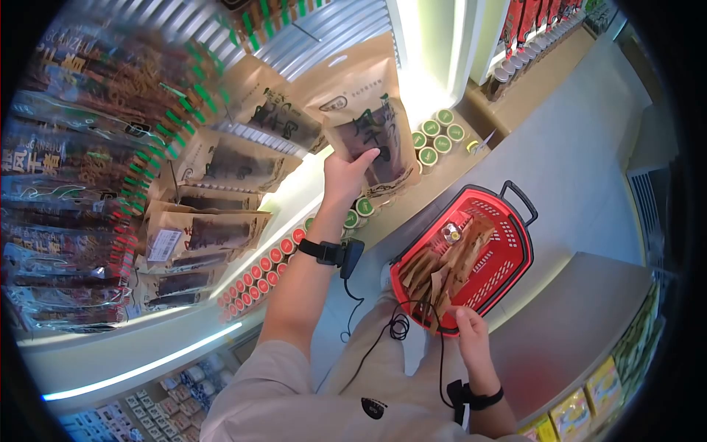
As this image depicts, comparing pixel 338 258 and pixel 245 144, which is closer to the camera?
pixel 338 258

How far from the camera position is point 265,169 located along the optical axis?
0.53 m

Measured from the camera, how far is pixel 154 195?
0.34 m

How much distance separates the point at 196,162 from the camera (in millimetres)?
347

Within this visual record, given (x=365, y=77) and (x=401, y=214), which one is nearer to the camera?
(x=365, y=77)

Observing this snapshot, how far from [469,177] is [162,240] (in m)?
1.22

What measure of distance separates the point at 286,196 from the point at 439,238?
2.354 ft

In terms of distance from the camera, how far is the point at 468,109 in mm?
645

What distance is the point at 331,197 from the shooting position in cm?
36.6

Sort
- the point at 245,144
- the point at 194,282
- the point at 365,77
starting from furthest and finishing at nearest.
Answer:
the point at 194,282 > the point at 245,144 > the point at 365,77

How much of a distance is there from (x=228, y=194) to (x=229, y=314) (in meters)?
0.58

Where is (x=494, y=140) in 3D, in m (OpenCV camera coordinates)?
(0.559, -0.275, 0.651)

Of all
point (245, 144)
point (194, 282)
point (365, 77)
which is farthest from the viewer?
point (194, 282)

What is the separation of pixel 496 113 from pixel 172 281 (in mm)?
1221

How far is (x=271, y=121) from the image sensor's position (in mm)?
379

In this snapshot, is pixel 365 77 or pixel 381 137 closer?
pixel 365 77

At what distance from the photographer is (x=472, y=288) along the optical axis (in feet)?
2.58

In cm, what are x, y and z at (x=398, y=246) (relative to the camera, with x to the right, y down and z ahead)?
(29.2, 15.2, 110.8)

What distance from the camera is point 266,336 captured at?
0.30 metres

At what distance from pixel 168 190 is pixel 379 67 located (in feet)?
1.49

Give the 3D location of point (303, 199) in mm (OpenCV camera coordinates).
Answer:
(-125, -56, 752)

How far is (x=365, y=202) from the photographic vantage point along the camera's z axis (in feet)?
2.01

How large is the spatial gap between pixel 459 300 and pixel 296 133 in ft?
2.81
